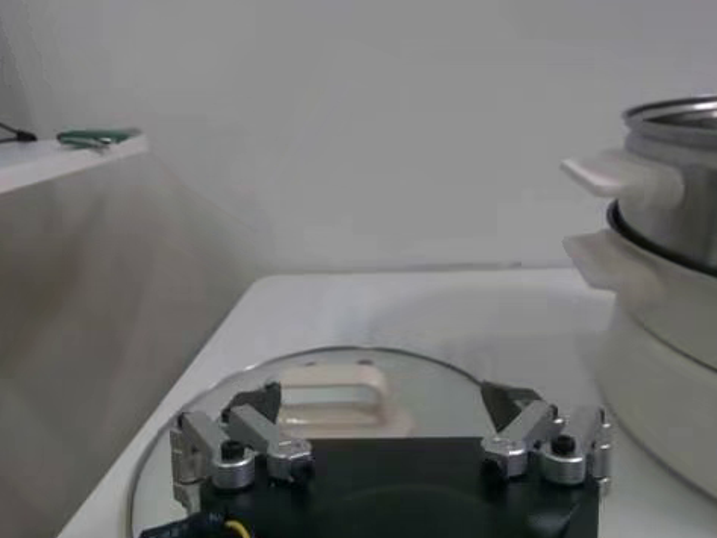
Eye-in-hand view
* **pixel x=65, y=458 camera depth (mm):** 904
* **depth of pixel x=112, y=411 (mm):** 847
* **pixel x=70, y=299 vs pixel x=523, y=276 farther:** pixel x=70, y=299
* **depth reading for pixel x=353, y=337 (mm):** 522
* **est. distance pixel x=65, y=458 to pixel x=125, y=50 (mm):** 724
